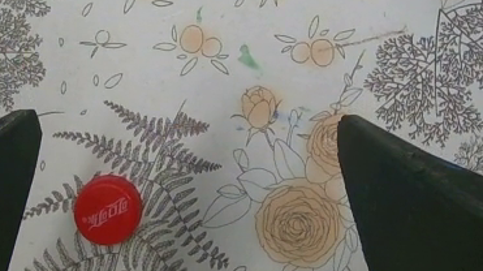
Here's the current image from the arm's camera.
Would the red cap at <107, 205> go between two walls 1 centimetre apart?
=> no
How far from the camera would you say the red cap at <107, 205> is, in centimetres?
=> around 22.4 centimetres
